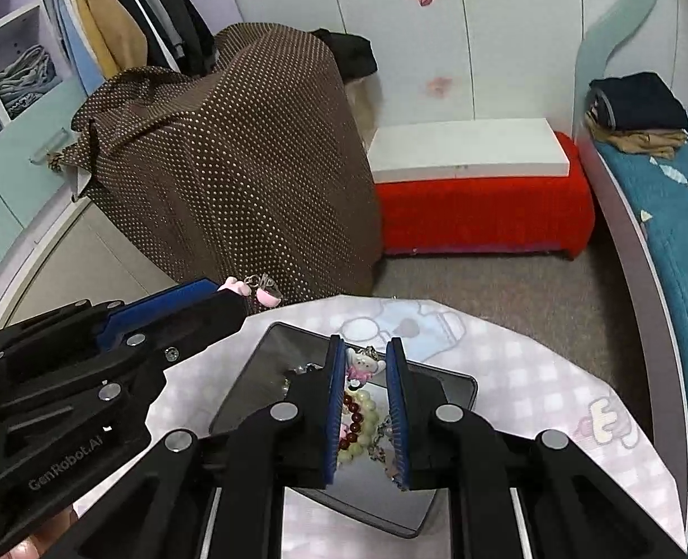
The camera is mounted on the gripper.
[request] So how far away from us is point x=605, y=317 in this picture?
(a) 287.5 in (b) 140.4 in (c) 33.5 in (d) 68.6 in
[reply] c
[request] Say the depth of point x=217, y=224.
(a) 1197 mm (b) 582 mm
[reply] b
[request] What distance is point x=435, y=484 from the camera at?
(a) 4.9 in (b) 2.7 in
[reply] b
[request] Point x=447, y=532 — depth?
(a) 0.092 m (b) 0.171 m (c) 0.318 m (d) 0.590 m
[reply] b
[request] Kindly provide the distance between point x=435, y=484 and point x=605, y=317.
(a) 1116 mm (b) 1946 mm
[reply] a
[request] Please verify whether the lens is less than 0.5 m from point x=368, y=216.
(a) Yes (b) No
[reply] b
